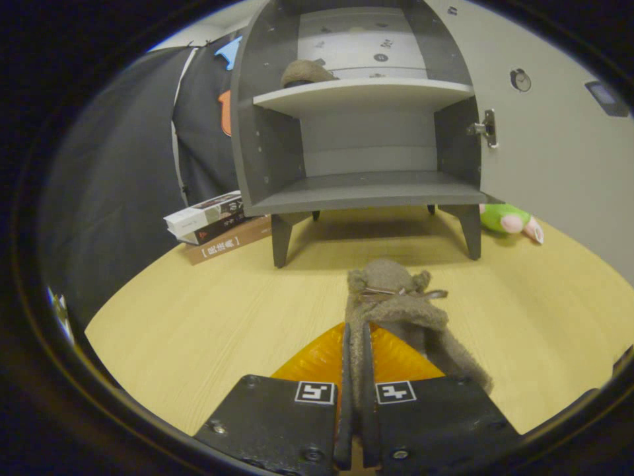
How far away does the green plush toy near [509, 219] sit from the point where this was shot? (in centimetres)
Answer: The depth is 29.5 cm.
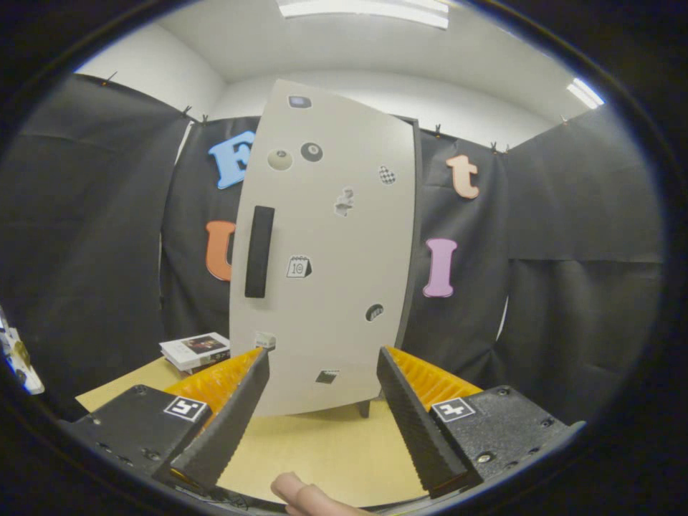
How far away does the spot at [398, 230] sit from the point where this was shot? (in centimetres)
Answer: The depth is 47.9 cm.
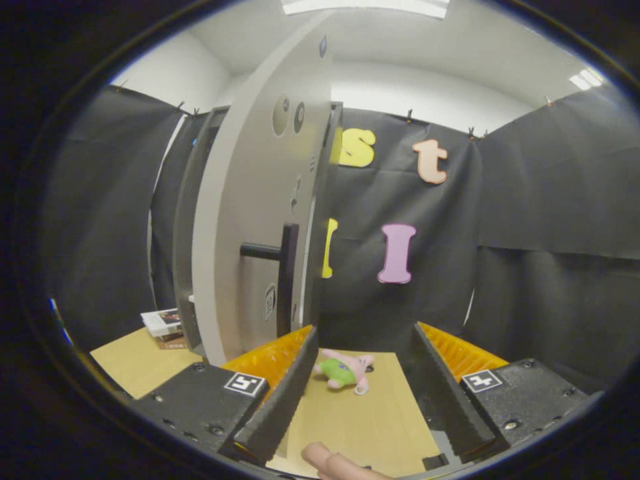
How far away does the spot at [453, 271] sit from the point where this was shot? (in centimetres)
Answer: The depth is 94.0 cm.
